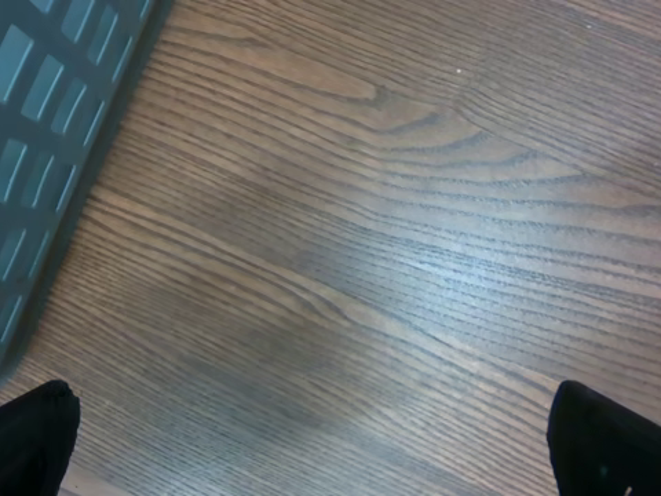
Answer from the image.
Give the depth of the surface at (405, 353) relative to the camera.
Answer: 26.4 centimetres
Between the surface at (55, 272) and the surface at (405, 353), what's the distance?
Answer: 21.6 centimetres
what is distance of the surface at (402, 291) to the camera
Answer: 26.6 centimetres
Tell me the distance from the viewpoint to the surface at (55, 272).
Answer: 26.2 centimetres
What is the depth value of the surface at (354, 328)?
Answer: 26.4 centimetres
